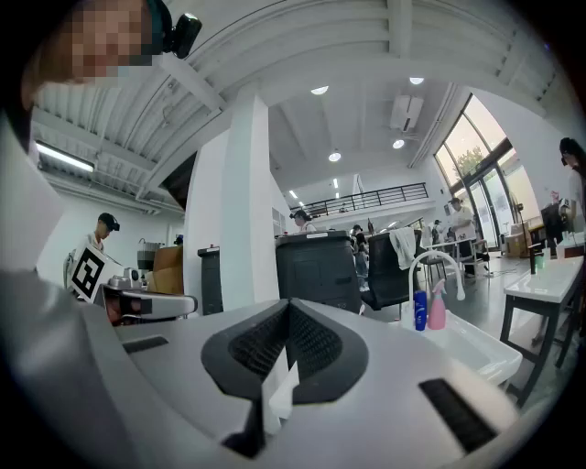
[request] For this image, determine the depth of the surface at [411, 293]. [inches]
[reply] 17.4 in.
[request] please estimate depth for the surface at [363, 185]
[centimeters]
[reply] 592.7 cm.
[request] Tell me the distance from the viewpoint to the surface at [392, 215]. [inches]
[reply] 198.7 in.
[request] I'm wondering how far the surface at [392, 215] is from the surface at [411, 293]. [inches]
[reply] 233.4 in.
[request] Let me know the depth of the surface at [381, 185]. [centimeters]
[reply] 556.5 cm.
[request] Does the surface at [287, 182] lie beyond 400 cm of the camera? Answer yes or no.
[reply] Yes.
